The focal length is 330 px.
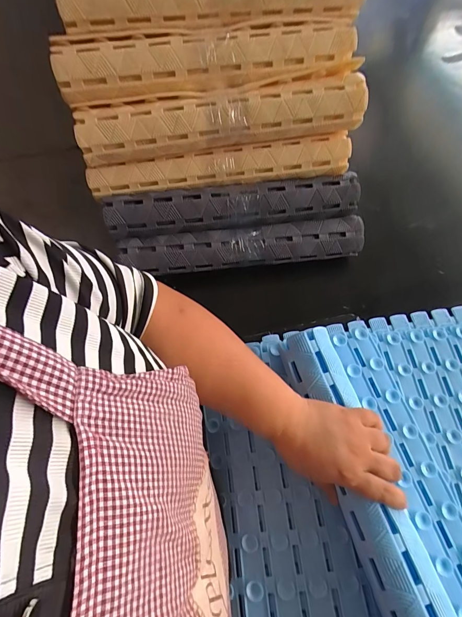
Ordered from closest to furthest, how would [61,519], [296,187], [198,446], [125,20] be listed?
[61,519] < [198,446] < [125,20] < [296,187]

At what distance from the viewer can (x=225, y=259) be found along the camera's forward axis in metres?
0.54

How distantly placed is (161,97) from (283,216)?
0.24 m

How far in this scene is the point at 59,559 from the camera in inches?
5.77

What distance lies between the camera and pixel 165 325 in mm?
332

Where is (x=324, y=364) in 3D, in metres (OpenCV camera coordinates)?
(0.116, 0.070, 0.413)

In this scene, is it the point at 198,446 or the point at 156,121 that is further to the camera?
the point at 156,121

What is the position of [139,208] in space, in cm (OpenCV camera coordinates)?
(-13.9, -15.1, 49.7)

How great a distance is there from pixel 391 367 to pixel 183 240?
1.198ft

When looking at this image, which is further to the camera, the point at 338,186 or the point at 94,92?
the point at 338,186

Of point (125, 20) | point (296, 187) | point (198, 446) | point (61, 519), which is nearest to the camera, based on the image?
point (61, 519)

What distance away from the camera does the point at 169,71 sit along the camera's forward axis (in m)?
0.43

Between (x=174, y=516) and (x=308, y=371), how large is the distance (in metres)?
0.25

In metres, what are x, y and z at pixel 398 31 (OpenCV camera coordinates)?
(0.566, -0.937, 1.162)

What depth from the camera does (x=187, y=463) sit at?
23.2 centimetres

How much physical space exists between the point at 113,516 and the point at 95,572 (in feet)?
0.08

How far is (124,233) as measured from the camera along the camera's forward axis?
51.2cm

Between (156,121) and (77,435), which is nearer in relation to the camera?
(77,435)

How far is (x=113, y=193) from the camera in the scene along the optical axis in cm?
50.9

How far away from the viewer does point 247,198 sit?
0.51 m

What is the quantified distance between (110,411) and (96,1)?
1.549 ft

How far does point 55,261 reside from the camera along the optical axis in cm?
23.4

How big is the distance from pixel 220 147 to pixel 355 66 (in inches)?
8.21
